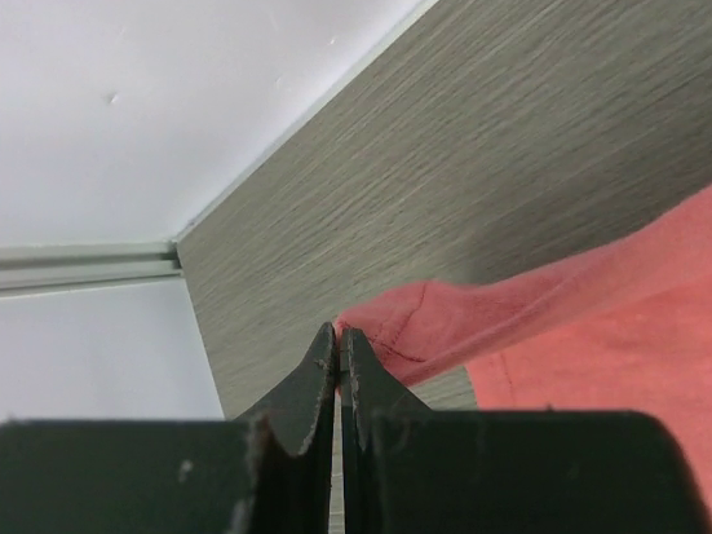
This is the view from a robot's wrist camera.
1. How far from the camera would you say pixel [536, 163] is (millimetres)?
228 millimetres
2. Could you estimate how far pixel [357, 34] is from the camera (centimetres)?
28.5 centimetres
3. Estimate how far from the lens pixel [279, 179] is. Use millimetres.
348 millimetres
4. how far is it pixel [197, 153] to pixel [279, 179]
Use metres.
0.062 metres
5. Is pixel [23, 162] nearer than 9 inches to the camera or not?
no
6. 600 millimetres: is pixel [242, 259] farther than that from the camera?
no
